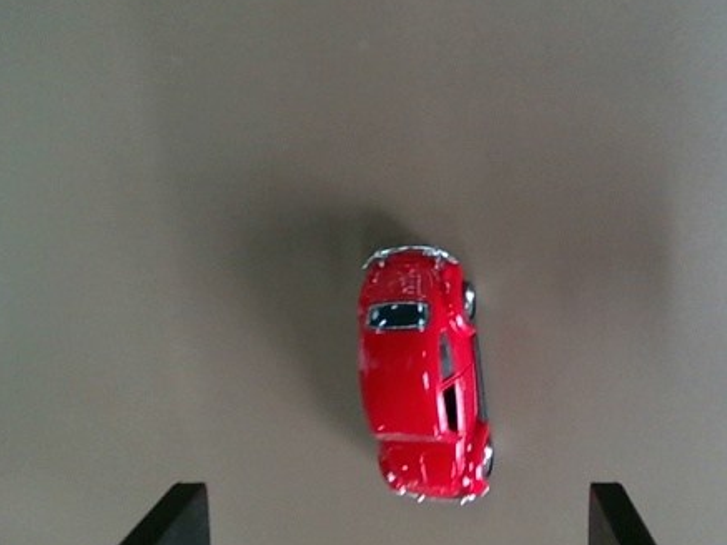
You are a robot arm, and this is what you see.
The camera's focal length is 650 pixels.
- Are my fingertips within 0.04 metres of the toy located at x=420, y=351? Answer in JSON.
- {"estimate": false}
